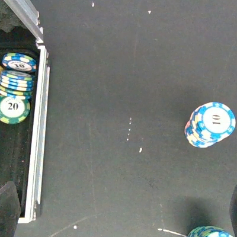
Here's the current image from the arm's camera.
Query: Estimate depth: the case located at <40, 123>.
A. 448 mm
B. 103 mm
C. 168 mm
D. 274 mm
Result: D
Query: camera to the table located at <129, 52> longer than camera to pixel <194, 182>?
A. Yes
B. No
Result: A
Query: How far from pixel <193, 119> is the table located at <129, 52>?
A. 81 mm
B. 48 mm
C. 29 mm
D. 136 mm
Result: D
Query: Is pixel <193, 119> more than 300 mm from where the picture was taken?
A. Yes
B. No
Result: B
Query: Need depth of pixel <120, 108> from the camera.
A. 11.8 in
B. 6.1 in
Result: A
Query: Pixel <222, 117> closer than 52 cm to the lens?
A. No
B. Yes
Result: B
